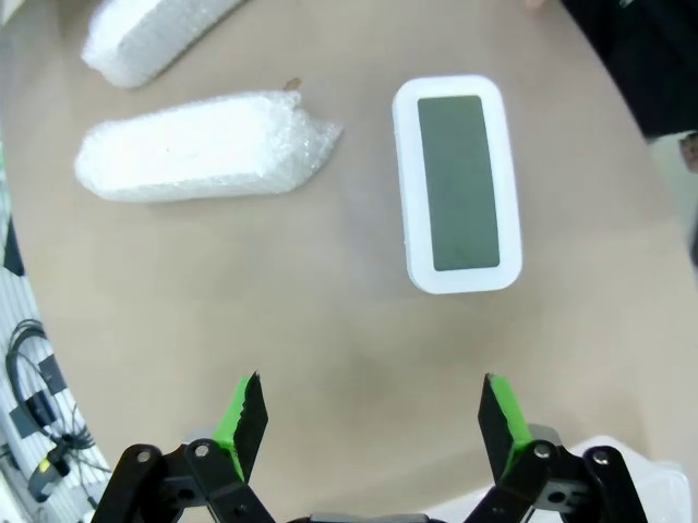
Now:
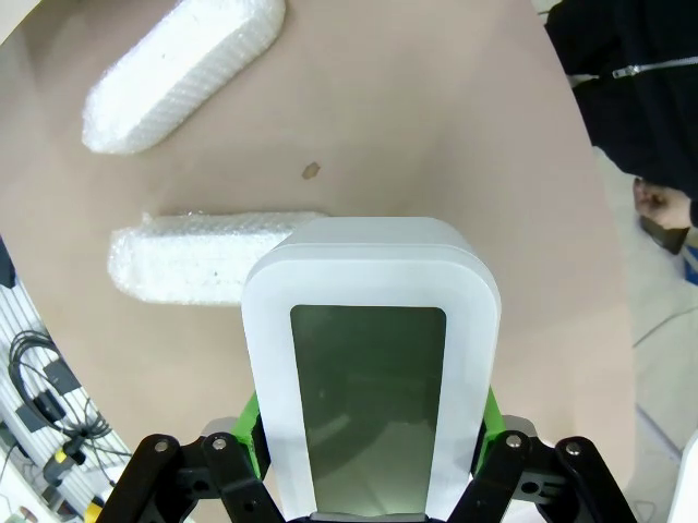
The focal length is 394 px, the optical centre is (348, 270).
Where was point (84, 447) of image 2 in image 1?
[69, 457]
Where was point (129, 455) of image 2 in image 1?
[111, 472]
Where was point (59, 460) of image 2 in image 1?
[42, 469]
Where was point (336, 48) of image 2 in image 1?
out of view
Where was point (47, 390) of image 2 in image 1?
[41, 390]
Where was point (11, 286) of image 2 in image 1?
[20, 274]
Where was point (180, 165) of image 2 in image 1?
[170, 96]
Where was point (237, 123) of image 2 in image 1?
[225, 53]
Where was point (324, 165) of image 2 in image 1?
[305, 79]
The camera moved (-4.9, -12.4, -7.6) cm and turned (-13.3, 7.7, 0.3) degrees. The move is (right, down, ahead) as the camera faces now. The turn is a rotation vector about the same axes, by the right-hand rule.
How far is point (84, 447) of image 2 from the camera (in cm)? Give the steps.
Match in image 1: (69, 457)
Lens distortion: too large to triangulate
Depth: about 58.2 cm
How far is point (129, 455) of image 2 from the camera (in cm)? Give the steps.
Match in image 1: (111, 472)
Lens distortion: too large to triangulate
Depth: about 59.0 cm
